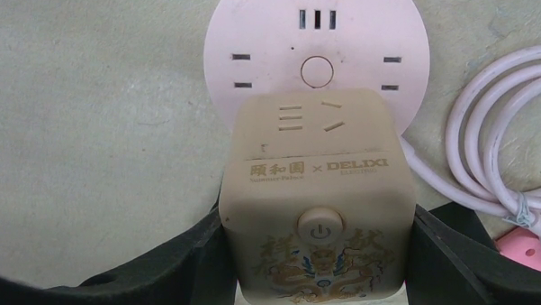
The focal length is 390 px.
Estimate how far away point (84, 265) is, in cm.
25.6
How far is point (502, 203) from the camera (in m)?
0.218
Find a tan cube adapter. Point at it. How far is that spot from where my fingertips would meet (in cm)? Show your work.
Where the fingertips would meet: at (322, 214), depth ≈ 14.8 cm
Tan cube adapter: at (319, 194), depth ≈ 10.7 cm
Forward = object depth − fingertip depth = 10.7 − 14.8 = -4.1 cm
Right of the fingertips ≈ 0.0 cm
Down from the fingertips ≈ -1.3 cm
Straight-line distance = √(forward² + right² + down²) = √((-4.1)² + 0.0² + (-1.3)²) = 4.3 cm
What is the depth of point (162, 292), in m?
0.075
